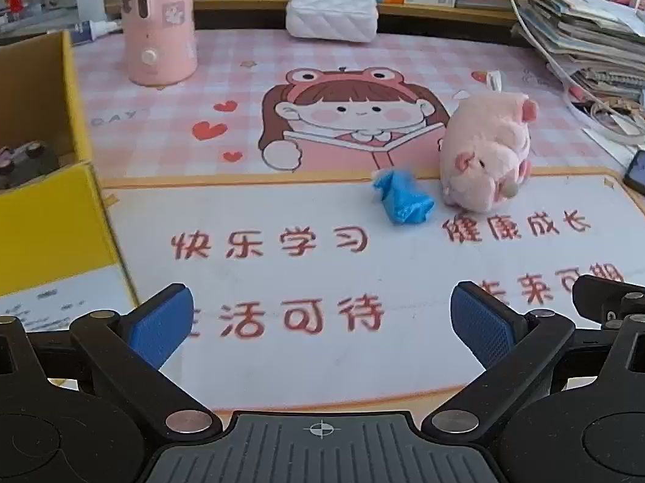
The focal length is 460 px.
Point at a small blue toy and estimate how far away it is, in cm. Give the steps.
Pixel: (401, 201)
Edge pixels: (392, 169), (418, 224)
Apparent size = √((418 − 392)² + (224 − 169)²) = 61 px
Physical size ≈ 4.5 cm
Distance from the camera = focal length × physical size ÷ apparent size = 460 × 4.5 ÷ 61 = 33.9 cm
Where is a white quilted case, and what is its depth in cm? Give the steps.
Pixel: (331, 22)
Edge pixels: (285, 10), (378, 16)
Apparent size = √((378 − 285)² + (16 − 10)²) = 93 px
Physical size ≈ 12.4 cm
Distance from the camera = focal length × physical size ÷ apparent size = 460 × 12.4 ÷ 93 = 61.3 cm
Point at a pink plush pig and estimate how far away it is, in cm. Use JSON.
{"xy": [490, 152], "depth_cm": 31.8}
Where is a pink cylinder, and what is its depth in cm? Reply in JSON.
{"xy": [158, 28], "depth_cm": 44.1}
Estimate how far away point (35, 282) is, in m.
0.19
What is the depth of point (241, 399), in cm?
21.5
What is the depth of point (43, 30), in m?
0.65
